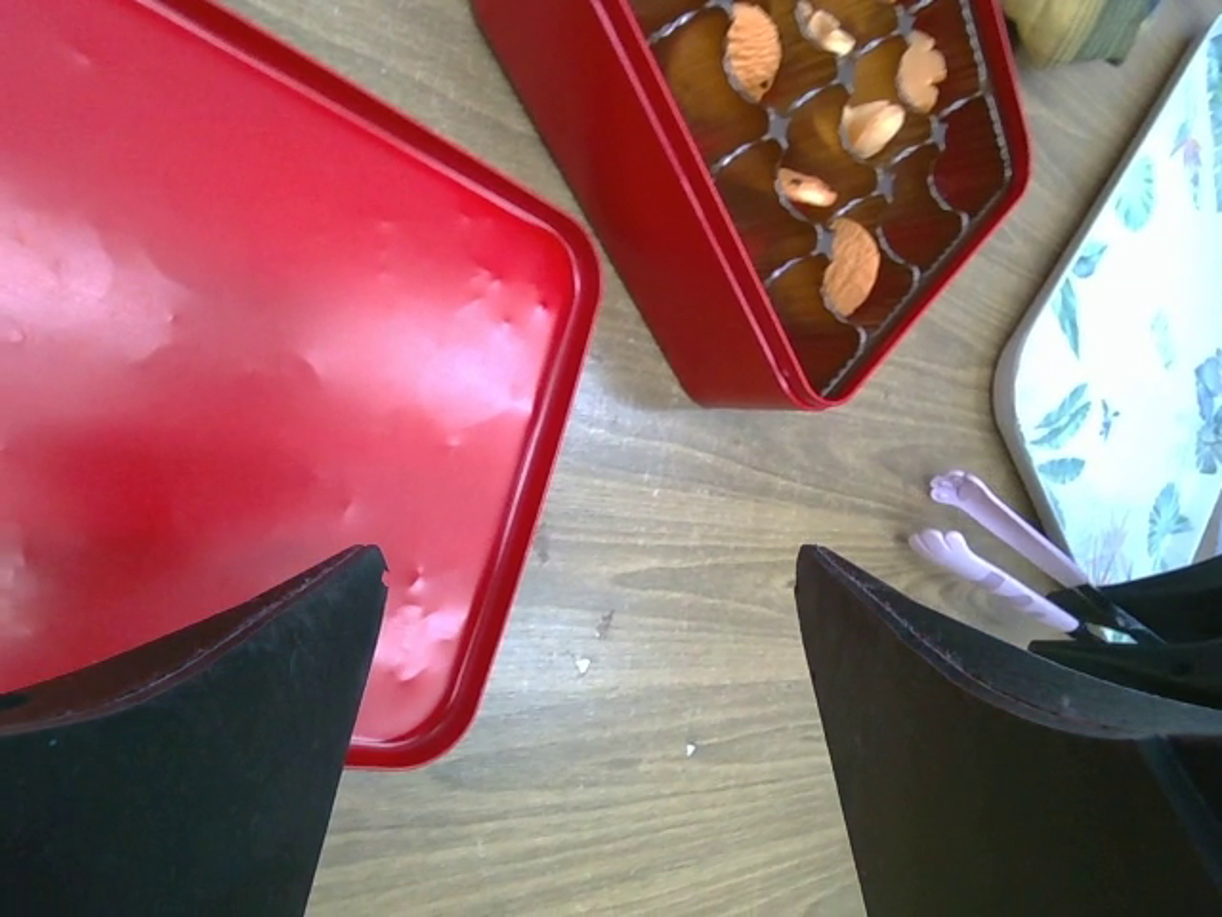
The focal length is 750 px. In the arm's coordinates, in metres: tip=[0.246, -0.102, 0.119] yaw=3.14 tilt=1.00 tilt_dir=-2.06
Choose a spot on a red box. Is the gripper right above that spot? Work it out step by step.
Red box: pixel (583, 71)
Going straight down, the gripper lands at: (400, 519)
Offset right in the image ≈ 0.043 m
Offset up in the image ≈ 0.134 m
Image right, in the arm's axes = (cos(yaw), sin(yaw)) = (cos(3.14), sin(3.14)) = (-1.000, 0.002)
Image up, in the arm's axes = (-sin(yaw), cos(yaw)) = (-0.002, -1.000)
Move = offset right · image right + offset up · image up = 0.043 · (-1.000, 0.002) + 0.134 · (-0.002, -1.000) = (-0.043, -0.134) m
New position = tip + move = (0.246, -0.102) + (-0.043, -0.134) = (0.203, -0.236) m
Length of the move = √((-0.043)² + (-0.134)²) = 0.141 m
Lined up (within 0.02 m)? 0.141 ≥ 0.02, so no
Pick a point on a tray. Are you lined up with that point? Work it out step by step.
Tray: pixel (294, 333)
Going straight down, the gripper lands at: (400, 519)
Offset right in the image ≈ -0.030 m
Offset up in the image ≈ 0.055 m
Image right, in the arm's axes = (cos(yaw), sin(yaw)) = (cos(3.14), sin(3.14)) = (-1.000, 0.002)
Image up, in the arm's axes = (-sin(yaw), cos(yaw)) = (-0.002, -1.000)
Move = offset right · image right + offset up · image up = -0.030 · (-1.000, 0.002) + 0.055 · (-0.002, -1.000) = (0.030, -0.055) m
New position = tip + move = (0.246, -0.102) + (0.030, -0.055) = (0.276, -0.157) m
Length of the move = √(0.030² + (-0.055)²) = 0.063 m
Lined up (within 0.02 m)? 0.063 ≥ 0.02, so no
